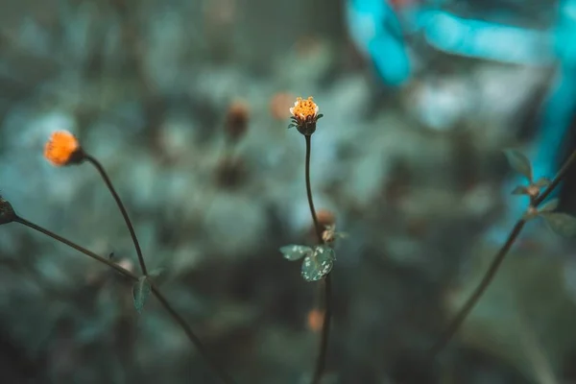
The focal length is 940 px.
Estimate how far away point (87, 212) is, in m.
0.41
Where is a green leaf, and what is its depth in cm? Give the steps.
Pixel: (141, 293)
Opposite edges: (138, 312), (144, 276)
Apparent size = √((144 − 138)² + (312 − 276)²) = 36 px
Real size ≈ 1.1 cm
Depth = focal length × real size / apparent size = 940 × 1.1 / 36 = 28.7 cm
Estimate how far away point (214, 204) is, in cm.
43.8
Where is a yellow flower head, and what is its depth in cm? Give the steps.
Pixel: (62, 149)
Opposite edges: (46, 144), (83, 155)
Apparent size = √((83 − 46)² + (155 − 144)²) = 39 px
Real size ≈ 1.2 cm
Depth = focal length × real size / apparent size = 940 × 1.2 / 39 = 28.9 cm
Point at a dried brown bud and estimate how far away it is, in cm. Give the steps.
Pixel: (237, 120)
Opposite edges: (233, 140), (240, 101)
Apparent size = √((240 − 233)² + (140 − 101)²) = 40 px
Real size ≈ 1.6 cm
Depth = focal length × real size / apparent size = 940 × 1.6 / 40 = 37.6 cm
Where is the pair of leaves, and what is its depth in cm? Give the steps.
Pixel: (311, 260)
Opposite edges: (280, 249), (333, 266)
Apparent size = √((333 − 280)² + (266 − 249)²) = 56 px
Real size ≈ 1.6 cm
Depth = focal length × real size / apparent size = 940 × 1.6 / 56 = 26.9 cm
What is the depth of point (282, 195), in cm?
43.8
